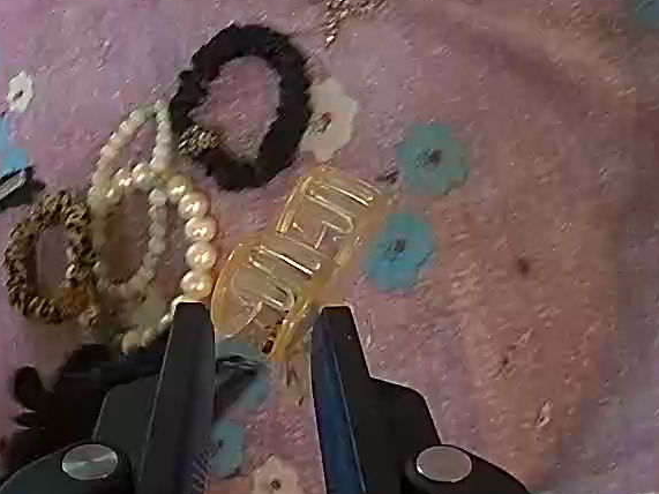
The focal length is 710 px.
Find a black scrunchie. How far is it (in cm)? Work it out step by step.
Location: (244, 40)
Edge pixels: (194, 159), (299, 51)
Size in the image = sqrt((299 - 194)^2 + (159 - 51)^2) = 151 px
True size: about 5.2 cm
Depth = focal length * true size / size in the image = 710 * 5.2 / 151 = 24.5 cm
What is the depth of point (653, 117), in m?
0.171
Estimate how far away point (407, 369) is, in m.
0.191
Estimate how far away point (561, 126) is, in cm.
18.5
